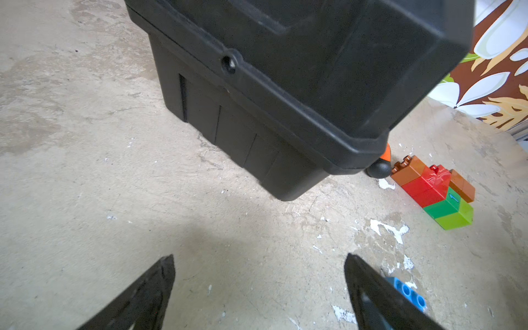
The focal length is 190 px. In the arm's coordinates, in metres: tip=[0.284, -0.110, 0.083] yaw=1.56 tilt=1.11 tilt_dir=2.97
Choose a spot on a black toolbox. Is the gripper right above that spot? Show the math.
Black toolbox: pixel (285, 85)
Where the gripper would land: (234, 279)
Error right in the image ≈ 0.000 m
Error up in the image ≈ 0.082 m
Image right, in the arm's axes = (cos(yaw), sin(yaw)) = (cos(1.56), sin(1.56)) = (0.011, 1.000)
Image up, in the arm's axes = (-sin(yaw), cos(yaw)) = (-1.000, 0.011)
Move = error right × image right + error up × image up = 0.000 × (0.011, 1.000) + 0.082 × (-1.000, 0.011) = (-0.082, 0.001) m
Target = tip + move = (0.284, -0.110) + (-0.082, 0.001) = (0.202, -0.109) m
Distance to move = √((-0.082)² + 0.001²) = 0.082 m
Lined up (within 0.02 m)? 0.082 ≥ 0.02, so no
